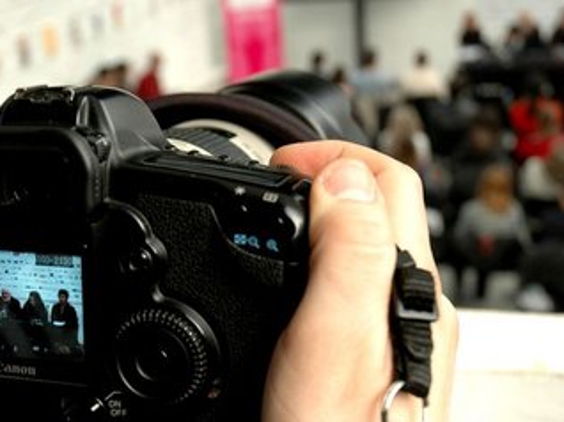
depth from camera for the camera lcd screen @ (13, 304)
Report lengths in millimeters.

about 497 millimeters

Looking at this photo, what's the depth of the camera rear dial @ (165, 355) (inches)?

about 19.2 inches

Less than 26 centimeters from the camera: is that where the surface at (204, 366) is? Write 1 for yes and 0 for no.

0

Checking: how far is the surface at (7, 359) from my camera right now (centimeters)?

about 50.9 centimeters

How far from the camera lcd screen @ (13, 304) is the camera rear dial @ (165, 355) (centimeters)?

about 5.3 centimeters

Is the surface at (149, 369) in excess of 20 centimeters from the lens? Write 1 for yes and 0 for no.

1

